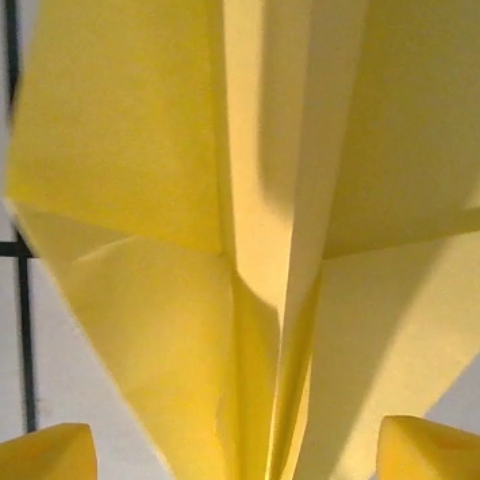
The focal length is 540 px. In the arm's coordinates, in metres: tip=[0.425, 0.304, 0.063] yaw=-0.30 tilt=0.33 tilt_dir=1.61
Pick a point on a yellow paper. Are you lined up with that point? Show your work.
Yellow paper: at (300, 158)
Where the gripper would land: (248, 371)
Offset right in the image ≈ 0.012 m
Offset up in the image ≈ 0.050 m
Image right, in the arm's axes = (cos(yaw), sin(yaw)) = (cos(-0.30), sin(-0.30)) = (0.955, -0.296)
Image up, in the arm's axes = (-sin(yaw), cos(yaw)) = (0.296, 0.955)
Move = offset right × image right + offset up × image up = 0.012 × (0.955, -0.296) + 0.050 × (0.296, 0.955) = (0.026, 0.044) m
Goal = tip + move = (0.425, 0.304) + (0.026, 0.044) = (0.451, 0.348) m
Length of the move = √(0.026² + 0.044²) = 0.051 m
Lined up (within 0.02 m)? 0.051 ≥ 0.02, so no
